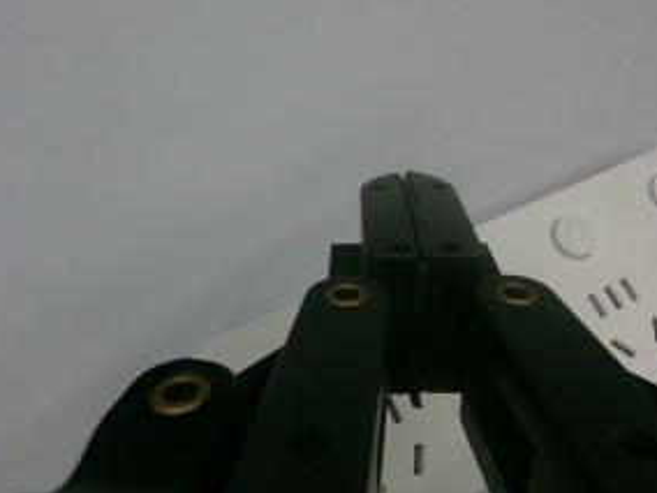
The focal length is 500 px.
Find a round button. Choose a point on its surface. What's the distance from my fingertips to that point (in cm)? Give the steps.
Where the fingertips would meet: at (390, 216), depth ≈ 10.8 cm
Round button: at (574, 232), depth ≈ 16.7 cm
Forward = object depth − fingertip depth = 16.7 − 10.8 = 5.9 cm
Right of the fingertips ≈ 6.4 cm
Down from the fingertips ≈ 0.3 cm
Straight-line distance = √(forward² + right² + down²) = √(5.9² + 6.4² + 0.3²) = 8.7 cm
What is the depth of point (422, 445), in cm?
14.0
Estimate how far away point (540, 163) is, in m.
0.22
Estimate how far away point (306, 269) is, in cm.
18.9
